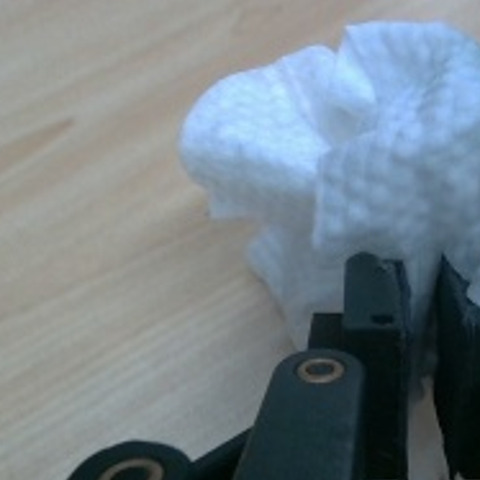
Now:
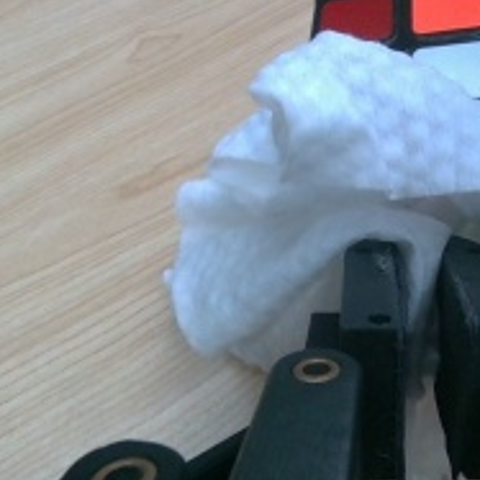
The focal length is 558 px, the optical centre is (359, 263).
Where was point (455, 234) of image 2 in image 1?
moved
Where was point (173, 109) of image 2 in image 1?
hidden
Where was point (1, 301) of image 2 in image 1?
[144, 268]
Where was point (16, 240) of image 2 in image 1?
[150, 209]
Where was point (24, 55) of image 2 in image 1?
[129, 26]
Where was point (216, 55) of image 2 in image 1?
[320, 26]
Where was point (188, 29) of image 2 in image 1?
[289, 0]
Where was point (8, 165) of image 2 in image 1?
[131, 136]
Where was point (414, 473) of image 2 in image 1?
moved
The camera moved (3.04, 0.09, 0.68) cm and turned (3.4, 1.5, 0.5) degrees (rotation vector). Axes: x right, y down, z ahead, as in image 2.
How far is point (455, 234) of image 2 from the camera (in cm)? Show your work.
Match in image 1: it moved, so can't triangulate
Depth by eye ≈ 9.3 cm
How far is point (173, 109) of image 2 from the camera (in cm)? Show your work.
Match in image 1: hidden, so can't triangulate
Depth by eye ≈ 18.1 cm
